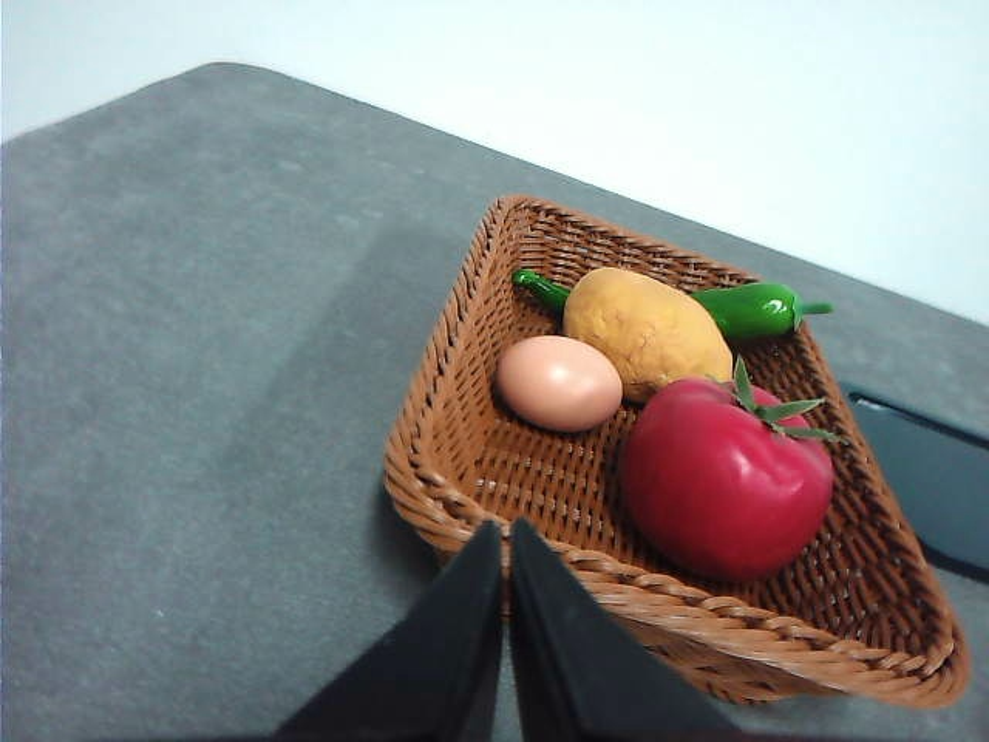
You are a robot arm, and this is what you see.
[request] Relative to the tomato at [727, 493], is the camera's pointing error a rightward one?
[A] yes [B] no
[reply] B
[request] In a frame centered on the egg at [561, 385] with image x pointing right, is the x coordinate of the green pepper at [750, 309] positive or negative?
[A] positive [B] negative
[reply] A
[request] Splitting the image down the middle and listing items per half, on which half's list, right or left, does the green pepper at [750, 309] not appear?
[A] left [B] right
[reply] A
